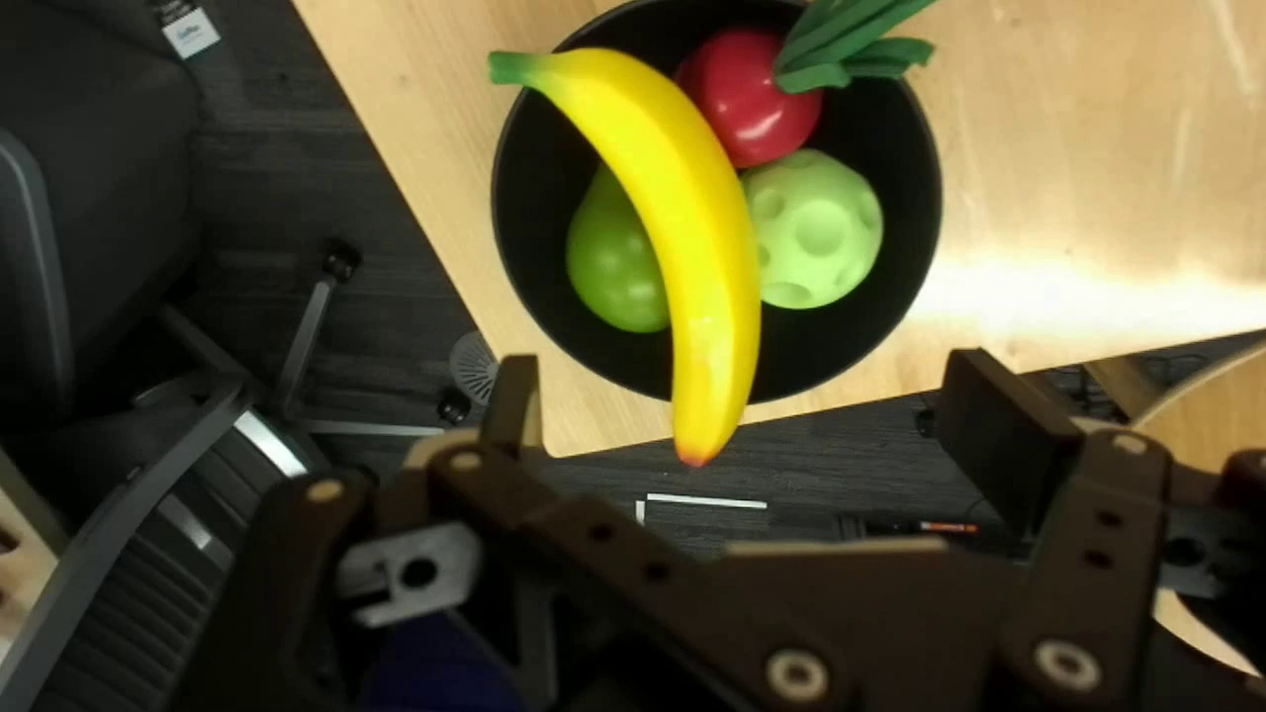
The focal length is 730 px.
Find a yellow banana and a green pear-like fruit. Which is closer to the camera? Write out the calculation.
Yellow banana: at (697, 219), depth ≈ 23.7 cm
Green pear-like fruit: at (615, 272), depth ≈ 29.0 cm
Depths: 23.7 < 29.0
Answer: yellow banana
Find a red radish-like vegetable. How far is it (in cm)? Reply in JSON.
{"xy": [742, 94], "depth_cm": 24.3}
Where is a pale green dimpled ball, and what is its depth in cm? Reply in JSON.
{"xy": [817, 232], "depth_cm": 27.0}
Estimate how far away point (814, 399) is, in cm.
39.4
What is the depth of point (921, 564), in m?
0.092
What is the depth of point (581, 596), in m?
0.085
